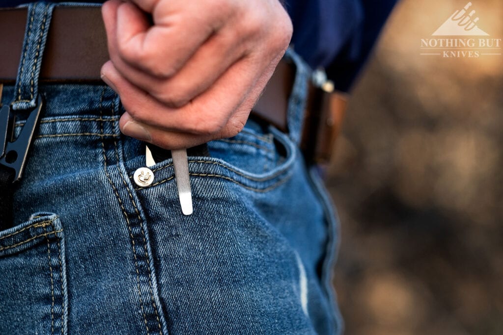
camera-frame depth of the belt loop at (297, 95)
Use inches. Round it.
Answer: 15 in
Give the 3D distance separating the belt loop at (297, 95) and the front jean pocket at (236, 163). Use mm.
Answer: 84 mm
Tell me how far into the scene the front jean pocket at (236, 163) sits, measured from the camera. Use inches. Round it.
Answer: 12 in
